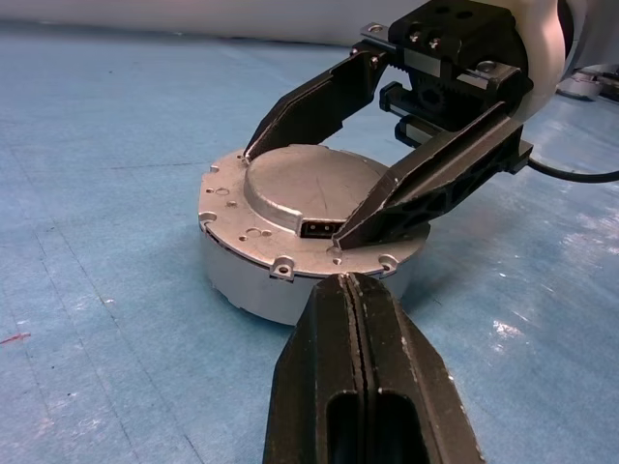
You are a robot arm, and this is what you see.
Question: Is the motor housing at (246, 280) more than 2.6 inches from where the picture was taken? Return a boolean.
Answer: True

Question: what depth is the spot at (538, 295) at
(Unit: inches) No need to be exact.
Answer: 8 inches.

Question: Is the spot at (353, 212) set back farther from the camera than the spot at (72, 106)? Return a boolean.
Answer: False

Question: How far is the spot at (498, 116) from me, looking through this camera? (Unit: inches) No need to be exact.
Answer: 5 inches.

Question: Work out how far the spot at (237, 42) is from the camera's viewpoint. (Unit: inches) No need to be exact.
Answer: 21 inches.

